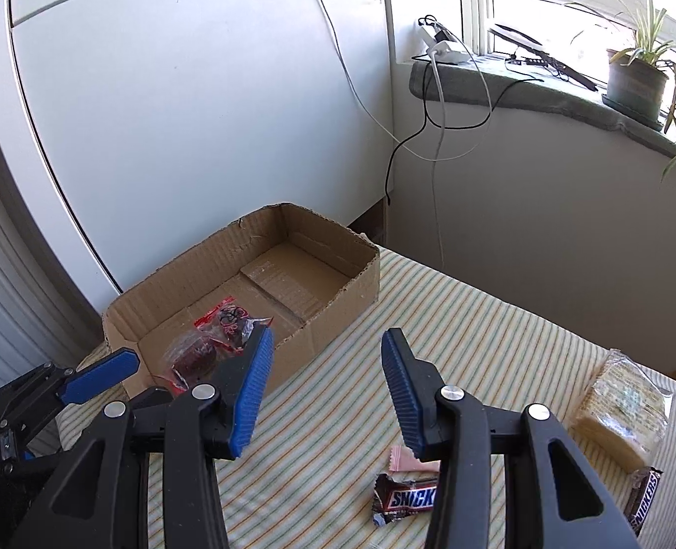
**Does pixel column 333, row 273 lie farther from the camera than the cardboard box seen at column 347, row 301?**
yes

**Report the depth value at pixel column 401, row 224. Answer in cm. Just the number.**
73.5

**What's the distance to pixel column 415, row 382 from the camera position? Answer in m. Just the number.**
0.086

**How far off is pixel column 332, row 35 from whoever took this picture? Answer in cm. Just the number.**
38.0

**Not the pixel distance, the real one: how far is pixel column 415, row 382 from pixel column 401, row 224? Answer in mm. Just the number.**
681

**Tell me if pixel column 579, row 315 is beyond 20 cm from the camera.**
yes

